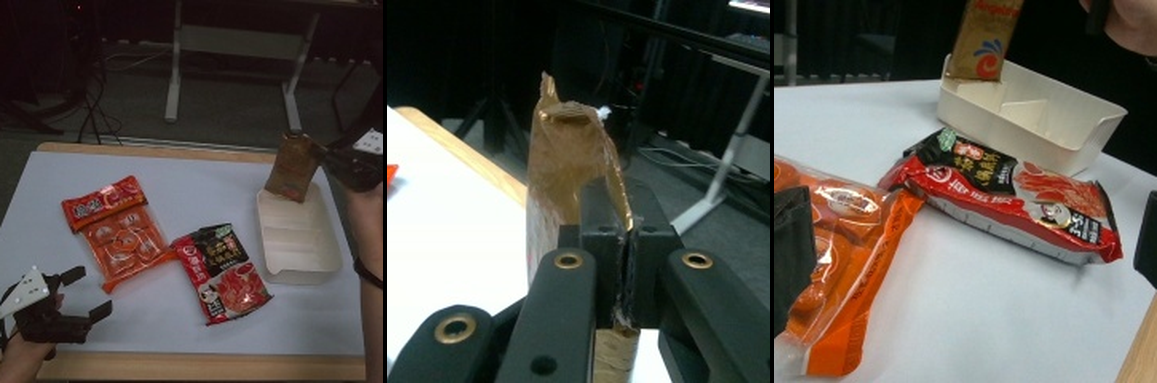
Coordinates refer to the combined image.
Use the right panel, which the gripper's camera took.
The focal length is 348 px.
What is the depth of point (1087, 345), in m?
0.230
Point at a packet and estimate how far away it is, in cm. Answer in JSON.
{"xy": [985, 39], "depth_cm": 47.9}
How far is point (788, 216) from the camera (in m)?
0.077
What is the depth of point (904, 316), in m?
0.215
